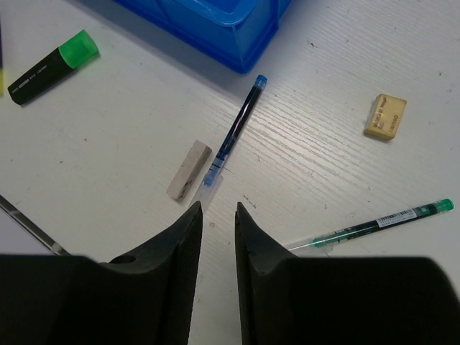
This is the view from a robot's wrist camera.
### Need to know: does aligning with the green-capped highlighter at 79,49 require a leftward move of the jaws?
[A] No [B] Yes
[B]

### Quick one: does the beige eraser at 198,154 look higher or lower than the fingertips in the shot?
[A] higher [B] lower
[A]

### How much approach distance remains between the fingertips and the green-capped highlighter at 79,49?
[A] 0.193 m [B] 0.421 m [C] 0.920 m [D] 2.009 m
[A]

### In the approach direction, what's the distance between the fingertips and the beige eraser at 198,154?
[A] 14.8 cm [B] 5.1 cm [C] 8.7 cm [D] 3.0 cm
[C]

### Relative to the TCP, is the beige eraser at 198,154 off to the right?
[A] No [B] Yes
[A]

